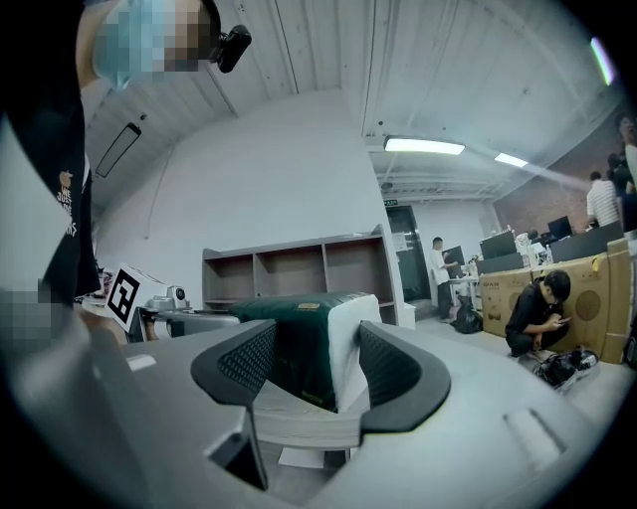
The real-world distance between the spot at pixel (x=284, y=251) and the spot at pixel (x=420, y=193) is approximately 3.824 meters.
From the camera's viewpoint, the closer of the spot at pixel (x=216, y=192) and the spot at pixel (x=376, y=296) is the spot at pixel (x=376, y=296).
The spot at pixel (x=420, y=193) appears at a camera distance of 3.102 meters.
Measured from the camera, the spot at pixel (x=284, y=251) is 0.651 meters away.
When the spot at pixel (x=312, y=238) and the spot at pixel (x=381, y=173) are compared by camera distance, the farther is the spot at pixel (x=381, y=173).
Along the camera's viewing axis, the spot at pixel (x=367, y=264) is 0.709 meters out.
